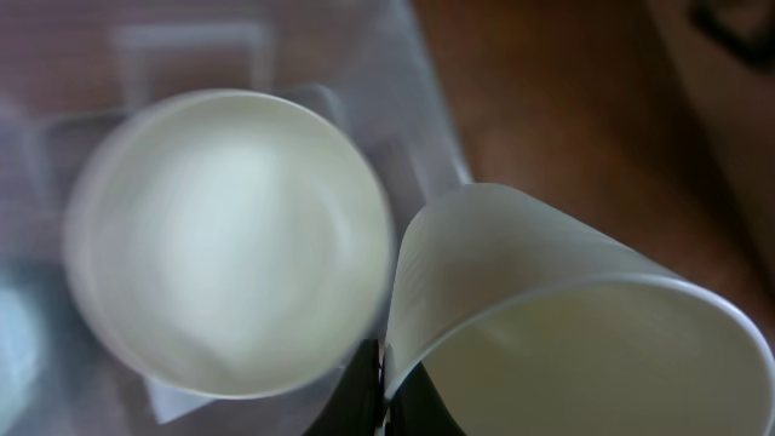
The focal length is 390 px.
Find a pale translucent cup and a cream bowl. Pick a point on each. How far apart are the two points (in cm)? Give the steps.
Pale translucent cup: at (569, 327), depth ~ 14.3 cm
Cream bowl: at (230, 242), depth ~ 30.3 cm
Offset in the image plane ~ 18.9 cm
Depth offset = 30.3 - 14.3 = 16.0 cm
Distance = sqrt(offset in the image plane**2 + depth offset**2) = sqrt(18.9**2 + 16.0**2) = 24.8 cm
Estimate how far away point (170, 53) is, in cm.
26.4
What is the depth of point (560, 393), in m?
0.135
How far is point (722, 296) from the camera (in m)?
0.589
